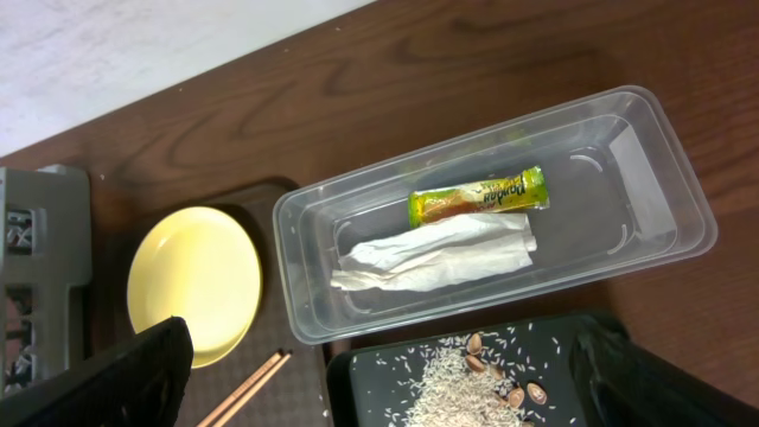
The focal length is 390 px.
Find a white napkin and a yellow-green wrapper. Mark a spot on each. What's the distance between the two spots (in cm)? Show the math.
White napkin: at (470, 247), depth: about 35.9 cm
Yellow-green wrapper: at (502, 195), depth: about 36.5 cm
Difference in the image plane: about 5.8 cm
Depth difference = 36.5 - 35.9 = 0.6 cm
Distance = sqrt(difference in the image plane^2 + depth difference^2) = sqrt(5.8^2 + 0.6^2) = 5.8 cm
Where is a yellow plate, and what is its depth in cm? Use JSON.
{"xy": [196, 268], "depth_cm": 47.3}
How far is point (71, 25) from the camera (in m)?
0.410
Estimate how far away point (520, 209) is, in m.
0.375
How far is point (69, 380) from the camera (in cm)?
6.3
